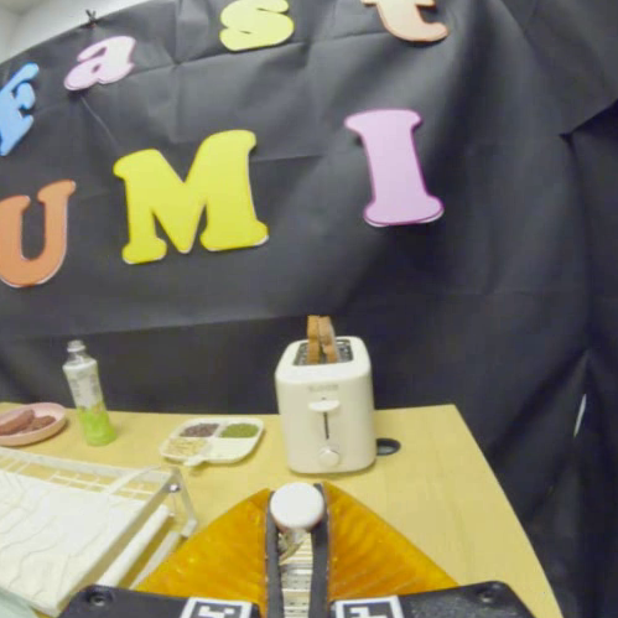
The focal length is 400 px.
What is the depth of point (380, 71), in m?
0.693
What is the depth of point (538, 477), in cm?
83.2
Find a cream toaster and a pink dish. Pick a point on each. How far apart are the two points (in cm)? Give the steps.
Cream toaster: at (322, 390), depth: about 48.4 cm
Pink dish: at (47, 409), depth: about 79.3 cm
Difference in the image plane: about 63.4 cm
Depth difference = 79.3 - 48.4 = 30.9 cm
Total distance = sqrt(difference in the image plane^2 + depth difference^2) = sqrt(63.4^2 + 30.9^2) = 70.5 cm
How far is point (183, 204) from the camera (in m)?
0.804
